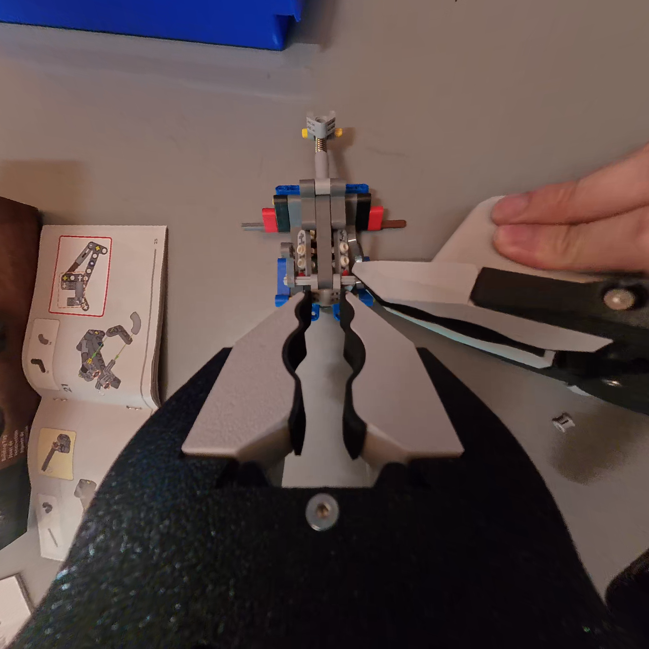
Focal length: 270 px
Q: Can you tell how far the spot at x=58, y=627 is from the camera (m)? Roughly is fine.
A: 0.04 meters
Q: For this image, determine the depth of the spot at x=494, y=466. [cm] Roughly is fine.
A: 6 centimeters
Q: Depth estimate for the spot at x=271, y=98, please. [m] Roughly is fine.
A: 0.18 meters
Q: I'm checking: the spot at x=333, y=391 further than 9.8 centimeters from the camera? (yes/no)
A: yes
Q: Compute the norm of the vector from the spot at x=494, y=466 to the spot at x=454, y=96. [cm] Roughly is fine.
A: 21 centimeters
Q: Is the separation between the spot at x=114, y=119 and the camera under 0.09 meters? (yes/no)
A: no
